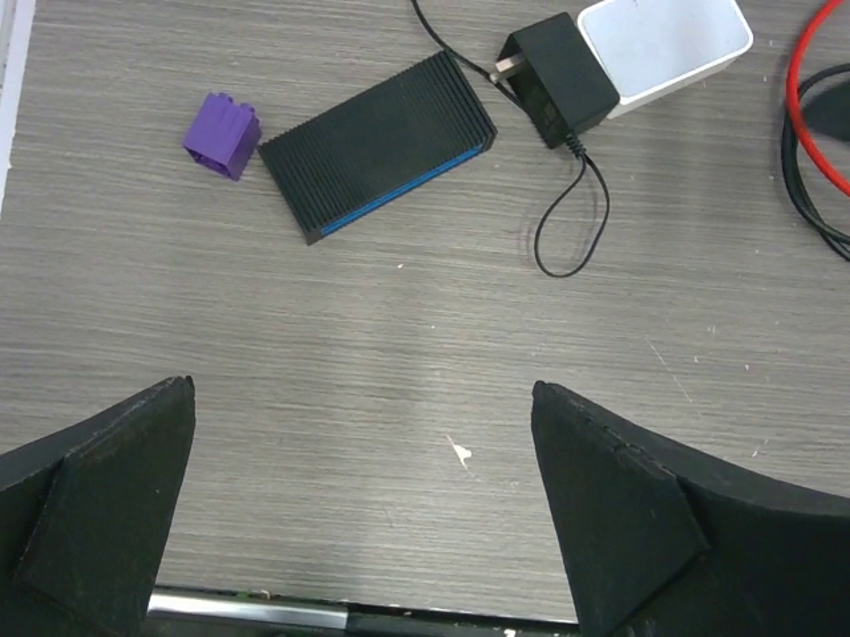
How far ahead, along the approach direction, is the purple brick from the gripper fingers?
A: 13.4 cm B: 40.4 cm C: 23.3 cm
C
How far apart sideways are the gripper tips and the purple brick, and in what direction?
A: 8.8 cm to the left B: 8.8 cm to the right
A
